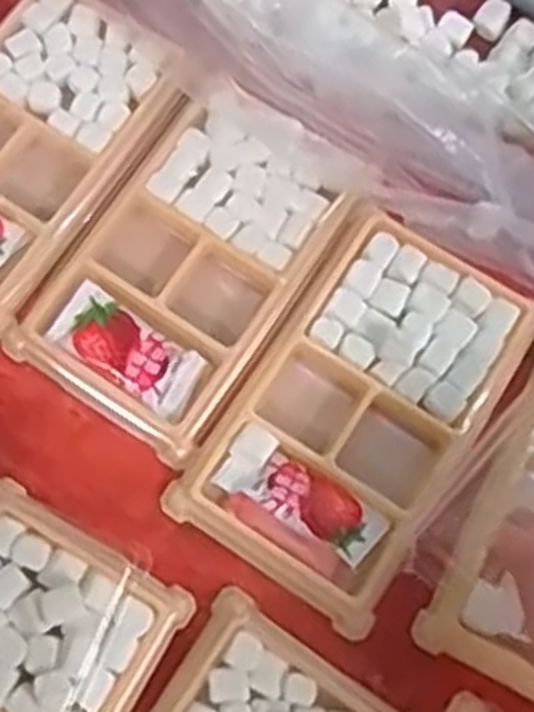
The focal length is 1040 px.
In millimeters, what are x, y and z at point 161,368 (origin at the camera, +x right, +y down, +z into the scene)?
(-38, 4, 370)

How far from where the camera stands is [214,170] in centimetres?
39.3

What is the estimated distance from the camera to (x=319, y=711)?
1.142 feet

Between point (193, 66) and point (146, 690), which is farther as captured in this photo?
point (193, 66)

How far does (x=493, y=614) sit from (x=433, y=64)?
207 millimetres

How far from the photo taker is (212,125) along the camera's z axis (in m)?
0.398

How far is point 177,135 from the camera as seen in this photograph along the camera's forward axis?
1.306ft

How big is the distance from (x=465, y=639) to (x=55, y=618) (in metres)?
0.135

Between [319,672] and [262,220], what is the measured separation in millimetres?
160

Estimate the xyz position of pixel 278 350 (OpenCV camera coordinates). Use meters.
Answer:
(0.004, -0.002, 0.382)

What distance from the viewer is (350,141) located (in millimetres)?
400

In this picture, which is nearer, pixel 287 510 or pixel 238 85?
pixel 287 510

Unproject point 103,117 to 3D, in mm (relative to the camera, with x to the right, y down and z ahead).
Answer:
(-63, -93, 394)

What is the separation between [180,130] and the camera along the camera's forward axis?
1.306 feet

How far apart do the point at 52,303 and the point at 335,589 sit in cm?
14.2

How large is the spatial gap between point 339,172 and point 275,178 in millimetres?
25

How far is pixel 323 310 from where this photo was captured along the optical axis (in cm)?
38.4

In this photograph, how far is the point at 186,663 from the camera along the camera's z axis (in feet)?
1.156

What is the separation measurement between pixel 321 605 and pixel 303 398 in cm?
7.2

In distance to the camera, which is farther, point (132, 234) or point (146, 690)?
point (132, 234)

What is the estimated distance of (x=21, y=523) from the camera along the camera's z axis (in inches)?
13.83
